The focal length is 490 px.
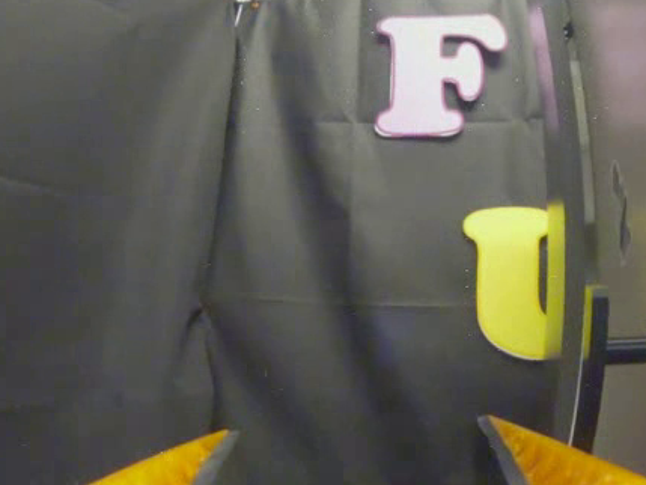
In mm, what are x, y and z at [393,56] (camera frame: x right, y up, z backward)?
(153, 458, -969)

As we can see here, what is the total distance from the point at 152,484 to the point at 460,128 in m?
0.925

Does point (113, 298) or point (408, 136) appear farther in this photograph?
point (408, 136)

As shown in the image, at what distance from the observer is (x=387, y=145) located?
3.114 ft

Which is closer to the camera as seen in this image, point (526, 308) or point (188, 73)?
point (526, 308)

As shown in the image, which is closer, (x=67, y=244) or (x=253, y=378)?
(x=67, y=244)

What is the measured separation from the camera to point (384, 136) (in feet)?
3.127

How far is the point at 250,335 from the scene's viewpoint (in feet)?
3.190

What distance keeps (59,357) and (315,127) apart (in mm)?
717

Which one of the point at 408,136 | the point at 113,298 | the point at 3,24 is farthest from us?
the point at 408,136

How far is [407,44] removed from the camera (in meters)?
0.965

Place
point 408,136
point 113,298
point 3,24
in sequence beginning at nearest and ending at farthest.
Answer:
point 3,24, point 113,298, point 408,136

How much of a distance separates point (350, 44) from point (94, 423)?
1018mm

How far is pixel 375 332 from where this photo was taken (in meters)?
0.907

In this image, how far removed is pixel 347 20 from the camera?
1.013 meters

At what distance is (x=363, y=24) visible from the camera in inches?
39.40

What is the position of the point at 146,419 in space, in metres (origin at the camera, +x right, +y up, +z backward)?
(-0.328, -0.381, -0.805)

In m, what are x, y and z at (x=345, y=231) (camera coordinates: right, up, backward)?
(0.044, 0.025, -0.949)

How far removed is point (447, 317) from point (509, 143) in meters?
0.400

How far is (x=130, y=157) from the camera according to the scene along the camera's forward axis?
82.0cm

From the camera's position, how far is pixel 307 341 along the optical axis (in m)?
0.940

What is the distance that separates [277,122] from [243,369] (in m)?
0.607

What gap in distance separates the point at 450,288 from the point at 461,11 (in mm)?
695
